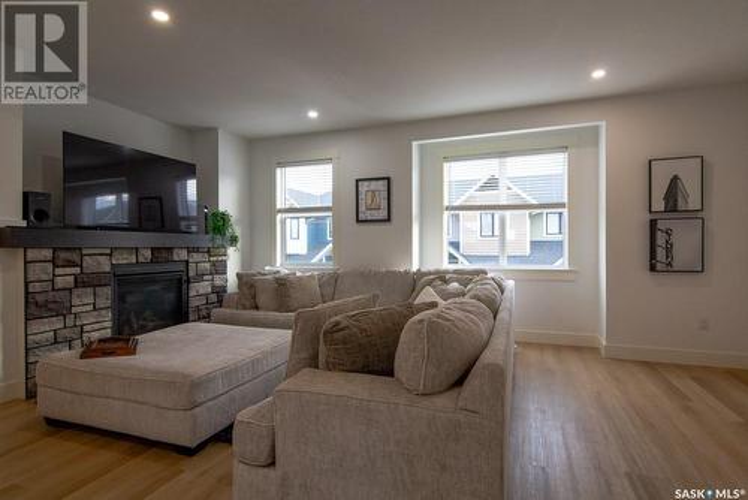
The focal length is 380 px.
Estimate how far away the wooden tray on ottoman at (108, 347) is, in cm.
231.4
